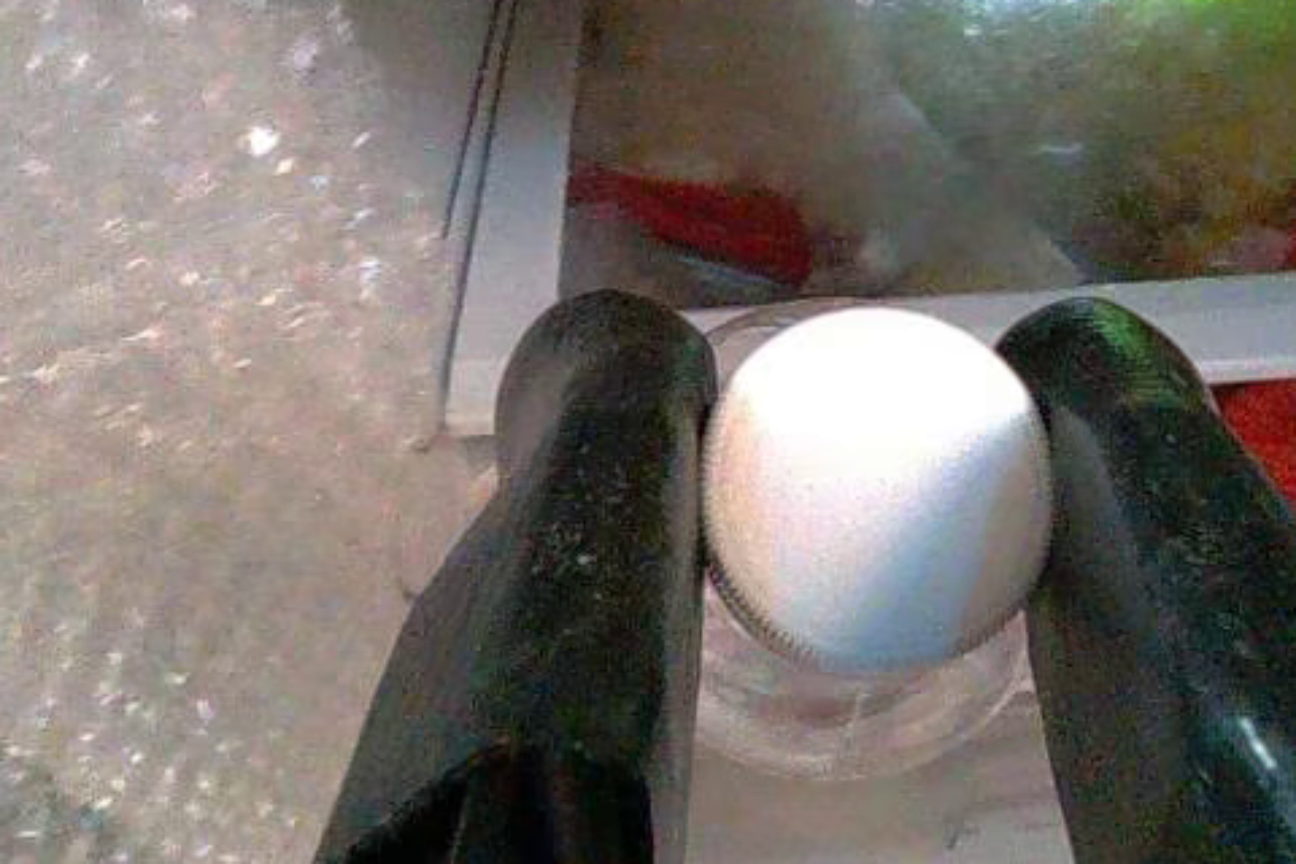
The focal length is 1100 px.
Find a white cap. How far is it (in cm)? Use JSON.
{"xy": [873, 446], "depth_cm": 8.4}
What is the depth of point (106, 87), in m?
0.13
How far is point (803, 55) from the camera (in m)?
0.46
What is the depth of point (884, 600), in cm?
8.1
